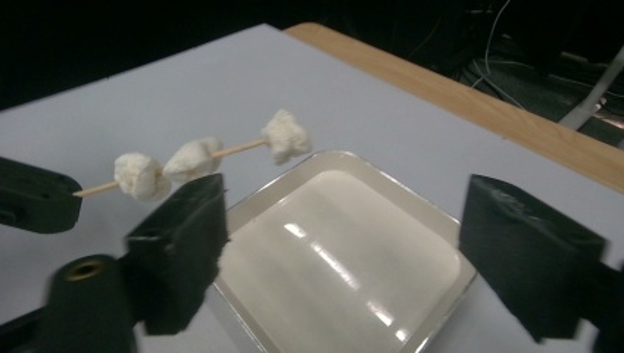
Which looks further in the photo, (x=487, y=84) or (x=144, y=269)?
(x=487, y=84)

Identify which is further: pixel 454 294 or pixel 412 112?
pixel 412 112

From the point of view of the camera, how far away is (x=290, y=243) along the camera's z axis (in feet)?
0.759

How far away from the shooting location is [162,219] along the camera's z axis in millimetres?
67

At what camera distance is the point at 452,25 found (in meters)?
1.362

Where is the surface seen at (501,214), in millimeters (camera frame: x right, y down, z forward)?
(45, 9, 76)

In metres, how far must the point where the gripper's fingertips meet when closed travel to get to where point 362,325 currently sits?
0.116

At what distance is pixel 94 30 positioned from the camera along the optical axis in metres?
0.491

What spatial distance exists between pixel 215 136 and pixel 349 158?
0.455 feet

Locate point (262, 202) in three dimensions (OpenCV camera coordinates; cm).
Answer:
(-3.8, 2.0, 24.9)

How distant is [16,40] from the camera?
43.6 centimetres

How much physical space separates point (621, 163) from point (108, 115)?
530mm

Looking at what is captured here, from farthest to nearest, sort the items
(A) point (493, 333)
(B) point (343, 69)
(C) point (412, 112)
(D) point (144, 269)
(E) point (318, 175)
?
(B) point (343, 69) → (C) point (412, 112) → (E) point (318, 175) → (A) point (493, 333) → (D) point (144, 269)

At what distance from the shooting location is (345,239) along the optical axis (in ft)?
0.762

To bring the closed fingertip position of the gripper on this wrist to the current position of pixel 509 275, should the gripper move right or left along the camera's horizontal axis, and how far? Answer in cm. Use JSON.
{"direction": "right", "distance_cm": 3.7}

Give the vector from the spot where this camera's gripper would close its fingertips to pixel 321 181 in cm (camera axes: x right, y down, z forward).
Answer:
(0.0, -0.2, 16.0)

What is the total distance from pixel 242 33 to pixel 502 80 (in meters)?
1.492

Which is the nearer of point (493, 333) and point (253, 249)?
point (493, 333)

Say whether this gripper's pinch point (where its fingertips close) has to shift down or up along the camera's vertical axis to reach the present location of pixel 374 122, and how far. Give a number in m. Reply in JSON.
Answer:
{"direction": "up", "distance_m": 0.062}

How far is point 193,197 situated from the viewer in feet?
0.251

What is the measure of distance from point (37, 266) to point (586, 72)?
2.042 m

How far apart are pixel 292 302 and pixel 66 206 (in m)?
0.132

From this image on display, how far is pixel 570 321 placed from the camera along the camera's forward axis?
2.52 inches

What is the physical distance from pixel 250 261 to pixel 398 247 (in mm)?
104

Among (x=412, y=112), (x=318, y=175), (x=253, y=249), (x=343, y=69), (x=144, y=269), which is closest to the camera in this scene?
(x=144, y=269)

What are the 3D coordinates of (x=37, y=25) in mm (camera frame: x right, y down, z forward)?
(-382, -210, 444)

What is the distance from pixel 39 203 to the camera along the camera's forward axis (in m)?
0.134
